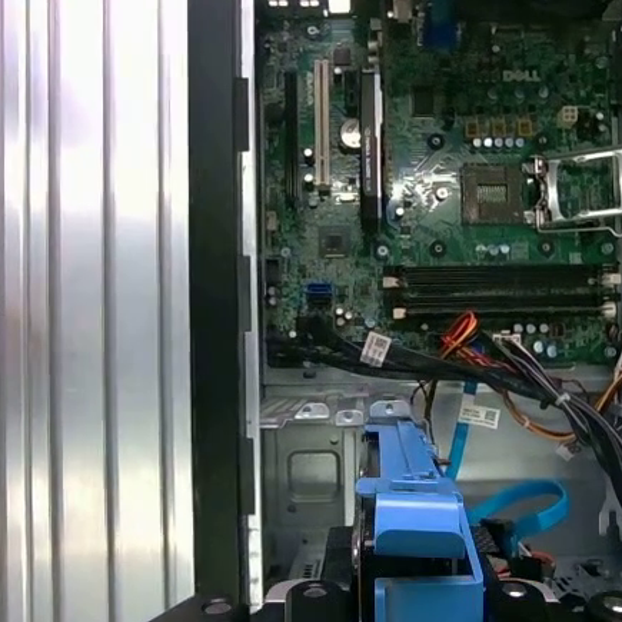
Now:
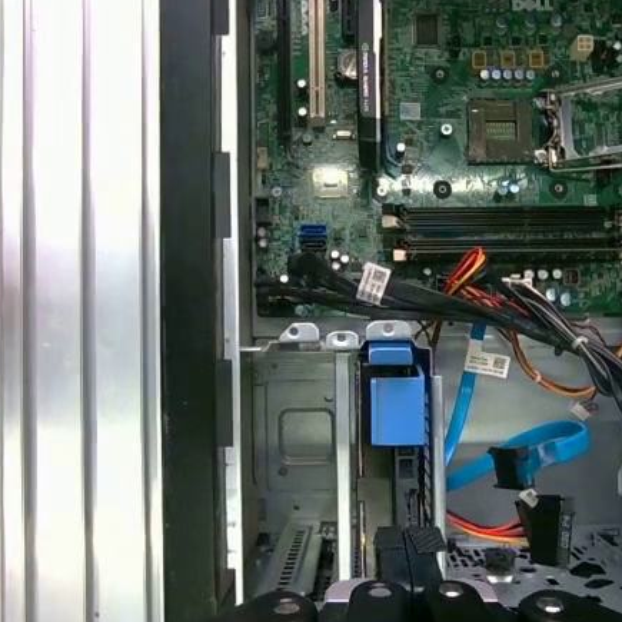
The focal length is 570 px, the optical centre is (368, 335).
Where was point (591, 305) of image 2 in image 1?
[575, 355]
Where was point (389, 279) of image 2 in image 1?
[390, 347]
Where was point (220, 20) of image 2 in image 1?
[241, 139]
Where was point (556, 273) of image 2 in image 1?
[543, 328]
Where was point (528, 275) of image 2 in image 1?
[517, 330]
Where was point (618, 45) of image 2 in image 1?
[600, 114]
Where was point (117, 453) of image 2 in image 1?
[138, 492]
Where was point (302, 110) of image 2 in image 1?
[308, 176]
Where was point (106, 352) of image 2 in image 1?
[127, 398]
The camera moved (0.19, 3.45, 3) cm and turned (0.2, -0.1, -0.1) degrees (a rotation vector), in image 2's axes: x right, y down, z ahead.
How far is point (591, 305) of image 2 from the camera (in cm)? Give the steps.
Same point in image 1: (575, 355)
Lens distortion: small
Without the rotation = (575, 355) rotated by (-0.2, 0.1, 0.1) degrees = (576, 357)
Disparity in y = 357 − 305 = 52 px
Pixels from centre = 357 − 335 = 22 px
Depth = (focal length × move down − pixels from centre × move ahead) ÷ disparity = (570 × 3.45 − 22 × 3) ÷ 52 = (1966.5 − 66) ÷ 52 = 1900.5 ÷ 52 = 36.5 cm
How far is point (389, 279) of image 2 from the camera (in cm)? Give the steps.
Same point in image 1: (390, 347)
Lens distortion: small
Without the rotation = (390, 347) rotated by (-0.2, 0.1, 0.1) degrees = (391, 349)
Disparity in y = 349 − 279 = 70 px
Pixels from centre = 349 − 335 = 14 px
Depth = (focal length × move down − pixels from centre × move ahead) ÷ disparity = (570 × 3.45 − 14 × 3) ÷ 70 = (1966.5 − 42) ÷ 70 = 1924.5 ÷ 70 = 27.5 cm
